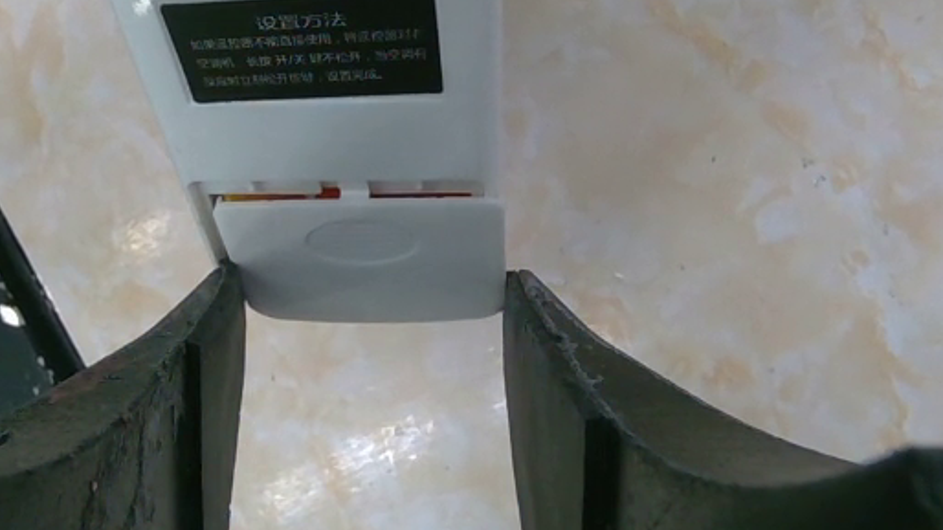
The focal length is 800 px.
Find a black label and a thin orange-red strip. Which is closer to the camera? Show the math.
Black label: pixel (301, 44), depth ≈ 10.9 cm
Thin orange-red strip: pixel (292, 193), depth ≈ 13.0 cm
Compare the depths: 10.9 < 13.0
Closer to the camera: black label
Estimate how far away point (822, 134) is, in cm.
26.6
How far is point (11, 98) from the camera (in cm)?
28.7
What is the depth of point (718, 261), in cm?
27.3
